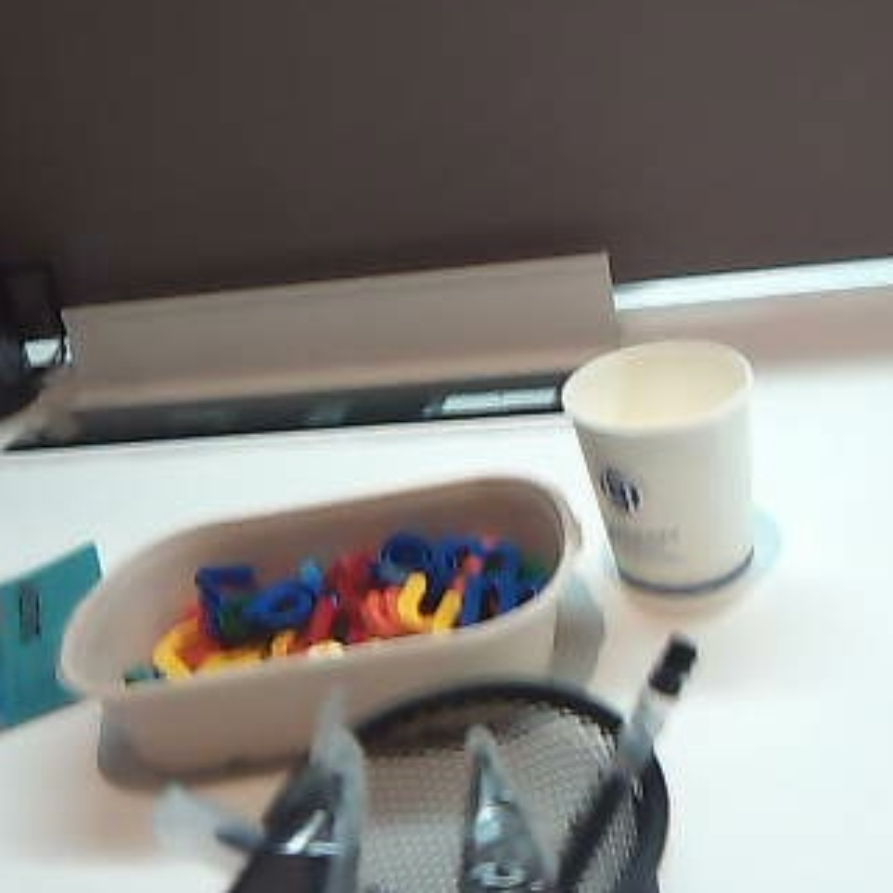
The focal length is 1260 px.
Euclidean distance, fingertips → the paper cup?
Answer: around 35.5 centimeters
